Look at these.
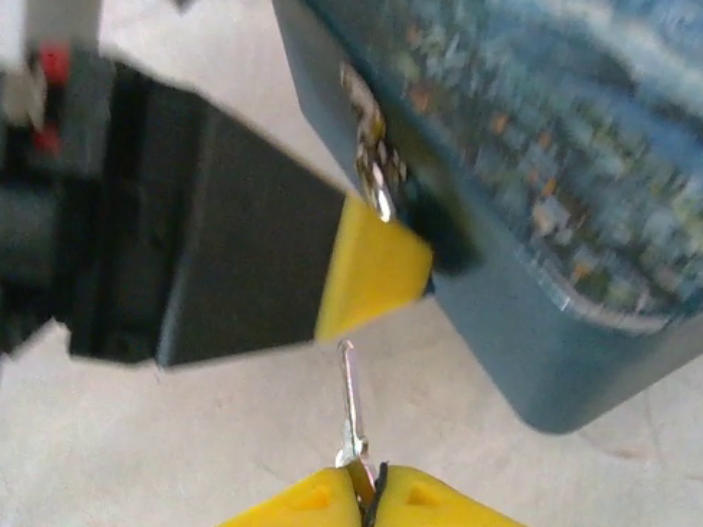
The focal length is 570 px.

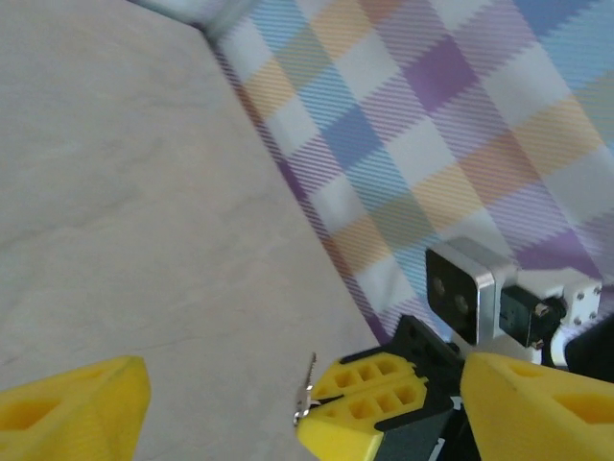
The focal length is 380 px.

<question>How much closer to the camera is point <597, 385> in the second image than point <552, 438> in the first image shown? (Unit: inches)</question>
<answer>4.6 in.</answer>
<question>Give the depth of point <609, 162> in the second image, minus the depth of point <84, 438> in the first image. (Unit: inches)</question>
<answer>10.4 in.</answer>
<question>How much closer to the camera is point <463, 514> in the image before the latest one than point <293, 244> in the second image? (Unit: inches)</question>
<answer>20.2 in.</answer>
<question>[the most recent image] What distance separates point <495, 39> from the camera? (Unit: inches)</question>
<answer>22.0 in.</answer>
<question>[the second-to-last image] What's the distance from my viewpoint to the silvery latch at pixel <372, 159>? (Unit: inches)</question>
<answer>5.9 in.</answer>
